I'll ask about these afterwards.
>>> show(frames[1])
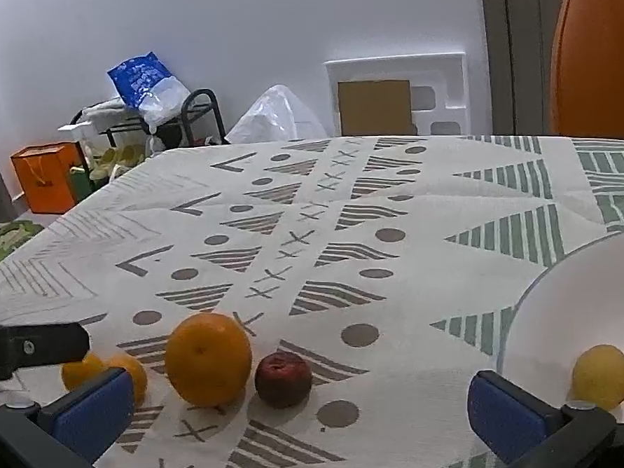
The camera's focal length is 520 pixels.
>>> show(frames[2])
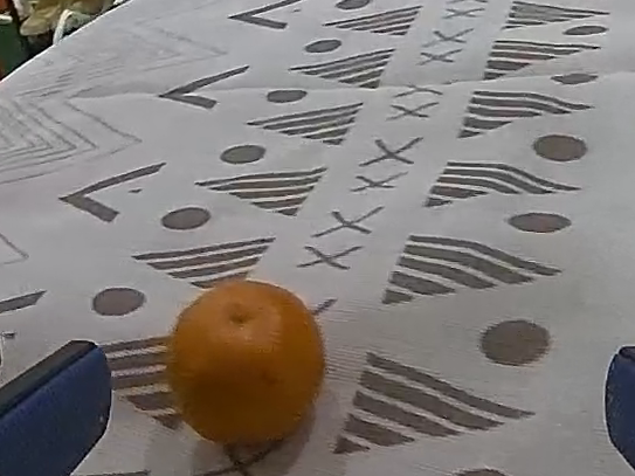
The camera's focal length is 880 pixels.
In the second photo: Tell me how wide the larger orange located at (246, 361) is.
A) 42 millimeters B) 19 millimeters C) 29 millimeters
A)
